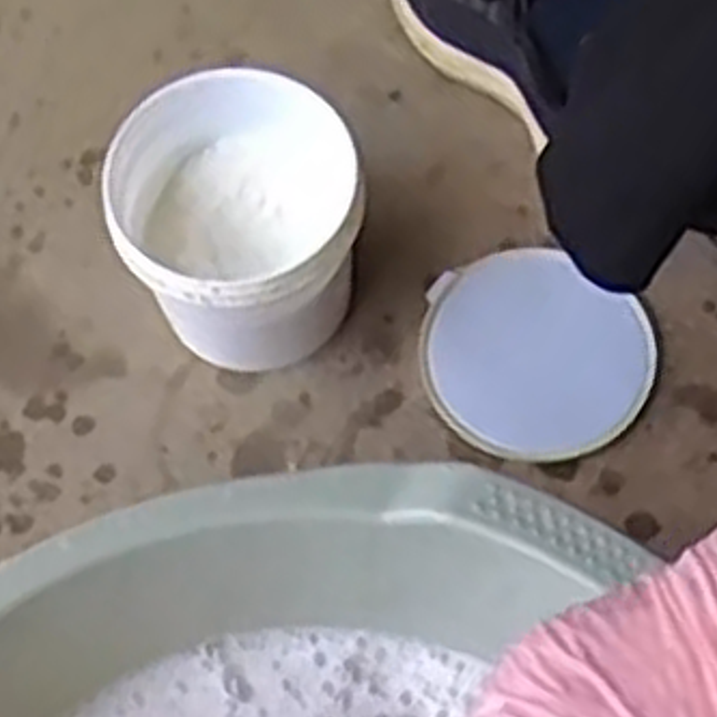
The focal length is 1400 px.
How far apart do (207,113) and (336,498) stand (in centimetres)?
26.2

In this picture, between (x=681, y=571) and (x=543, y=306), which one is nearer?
(x=681, y=571)

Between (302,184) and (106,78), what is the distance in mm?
223

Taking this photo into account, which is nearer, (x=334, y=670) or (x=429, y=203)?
(x=334, y=670)

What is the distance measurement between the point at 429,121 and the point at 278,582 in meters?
0.334

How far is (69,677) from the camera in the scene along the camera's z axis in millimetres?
640

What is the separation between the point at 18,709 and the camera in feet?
2.075

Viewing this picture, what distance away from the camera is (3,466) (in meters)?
0.772

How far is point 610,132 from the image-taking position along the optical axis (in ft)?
1.913

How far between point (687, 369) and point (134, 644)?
34.3cm

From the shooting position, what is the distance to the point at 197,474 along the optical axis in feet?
2.491

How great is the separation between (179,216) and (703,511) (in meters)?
0.323

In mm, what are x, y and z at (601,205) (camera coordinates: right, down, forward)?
(104, -65, 597)

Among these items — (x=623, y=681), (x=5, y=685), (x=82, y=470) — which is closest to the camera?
(x=623, y=681)

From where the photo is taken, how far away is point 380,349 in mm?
797

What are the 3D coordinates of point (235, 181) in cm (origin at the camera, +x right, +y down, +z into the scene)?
(-6.6, -9.5, 76.2)

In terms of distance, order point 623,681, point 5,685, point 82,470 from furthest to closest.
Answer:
point 82,470 > point 5,685 > point 623,681

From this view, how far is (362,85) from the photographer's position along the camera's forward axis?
873 millimetres

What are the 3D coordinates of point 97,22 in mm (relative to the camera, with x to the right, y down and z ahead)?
(-167, -216, 915)

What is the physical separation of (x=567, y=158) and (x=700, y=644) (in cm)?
30.6

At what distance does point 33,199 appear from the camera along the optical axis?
0.852m

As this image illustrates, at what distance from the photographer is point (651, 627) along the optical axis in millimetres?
342
